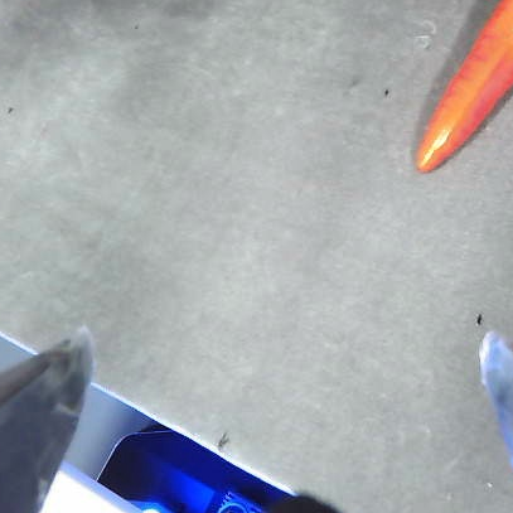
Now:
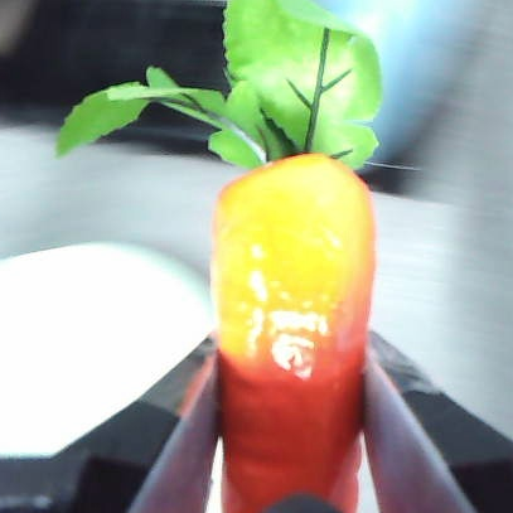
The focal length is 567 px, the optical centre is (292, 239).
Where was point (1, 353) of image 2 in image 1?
[112, 85]
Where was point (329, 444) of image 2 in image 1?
on the gripper
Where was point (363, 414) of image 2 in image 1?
on the gripper
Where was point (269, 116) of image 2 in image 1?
out of view
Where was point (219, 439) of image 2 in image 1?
on the gripper
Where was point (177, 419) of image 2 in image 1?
on the gripper
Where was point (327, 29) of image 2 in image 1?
out of view
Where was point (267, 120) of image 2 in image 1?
out of view
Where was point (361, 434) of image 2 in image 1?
on the gripper
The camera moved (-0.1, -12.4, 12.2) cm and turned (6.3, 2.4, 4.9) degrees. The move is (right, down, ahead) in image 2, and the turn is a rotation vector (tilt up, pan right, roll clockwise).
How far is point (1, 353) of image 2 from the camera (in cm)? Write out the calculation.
Same point in image 1: (112, 85)
Lens distortion: small
Without the rotation = (112, 85) rotated by (-6.3, -2.4, -4.9) degrees = (80, 165)
Parallax in y = 165 - 353 = -188 px
Pixels from centre = 165 - 239 = -74 px
Depth = (focal length · move down - pixels from centre · move ahead) / parallax = (567 · (-12.4) - (-74) · 12.2) / (-188) = (-7030.8 - (-902.8)) / (-188) = -6128 / (-188) = 32.6 cm
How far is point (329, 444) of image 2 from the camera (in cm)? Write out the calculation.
Same point in image 1: it moves with the camera, so can't triangulate
Depth ≈ 8.9 cm
